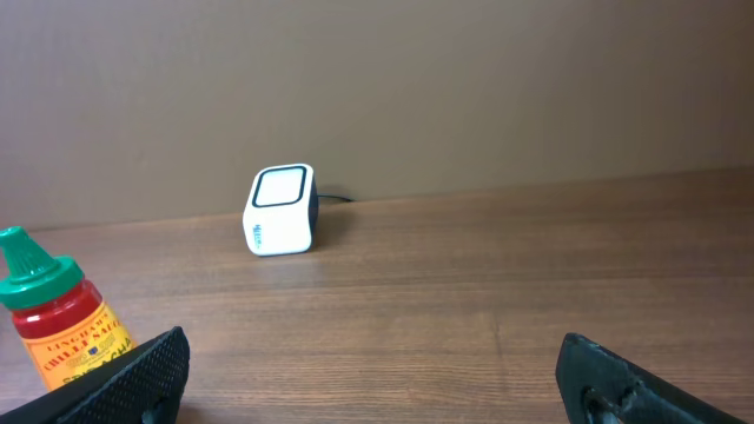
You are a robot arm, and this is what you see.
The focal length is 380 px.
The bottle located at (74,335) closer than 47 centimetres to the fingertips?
yes

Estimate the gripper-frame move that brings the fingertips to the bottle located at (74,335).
18.5 centimetres to the left; 9.6 centimetres down; 10.8 centimetres forward

